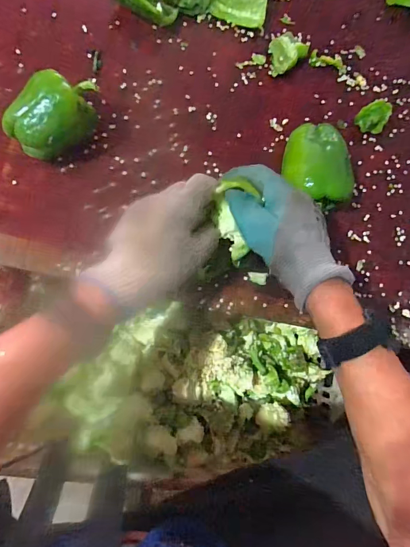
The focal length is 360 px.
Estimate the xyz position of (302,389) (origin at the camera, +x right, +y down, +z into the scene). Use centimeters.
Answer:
(15.5, 18.3, 56.8)

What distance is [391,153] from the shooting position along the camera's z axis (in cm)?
45.6

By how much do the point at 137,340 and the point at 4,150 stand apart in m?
0.280

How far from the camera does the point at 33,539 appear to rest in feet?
1.098

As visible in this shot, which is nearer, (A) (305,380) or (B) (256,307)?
(B) (256,307)

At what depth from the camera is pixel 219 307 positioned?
411 millimetres

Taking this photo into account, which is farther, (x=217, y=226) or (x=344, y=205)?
(x=344, y=205)

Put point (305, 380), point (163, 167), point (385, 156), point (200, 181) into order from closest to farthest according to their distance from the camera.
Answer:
point (200, 181), point (163, 167), point (385, 156), point (305, 380)

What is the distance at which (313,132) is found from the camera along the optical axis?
407 mm

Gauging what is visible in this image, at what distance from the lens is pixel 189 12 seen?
436 mm

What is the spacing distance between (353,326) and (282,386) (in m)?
0.270

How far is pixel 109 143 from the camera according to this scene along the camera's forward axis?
406mm

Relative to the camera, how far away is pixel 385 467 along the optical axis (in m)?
0.274

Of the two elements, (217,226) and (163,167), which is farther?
(163,167)

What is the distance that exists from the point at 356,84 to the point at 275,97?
0.365 feet

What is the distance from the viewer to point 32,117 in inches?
13.56

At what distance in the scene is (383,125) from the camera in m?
0.451

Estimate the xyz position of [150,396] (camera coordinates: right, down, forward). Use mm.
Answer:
(-70, 158, 463)

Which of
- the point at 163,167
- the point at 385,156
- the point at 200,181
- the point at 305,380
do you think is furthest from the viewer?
the point at 305,380

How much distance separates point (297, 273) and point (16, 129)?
11.87 inches

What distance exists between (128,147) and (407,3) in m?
0.416

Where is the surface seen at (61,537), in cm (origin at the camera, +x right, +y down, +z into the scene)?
(-13.6, 24.9, 34.0)

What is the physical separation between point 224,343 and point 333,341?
0.219m
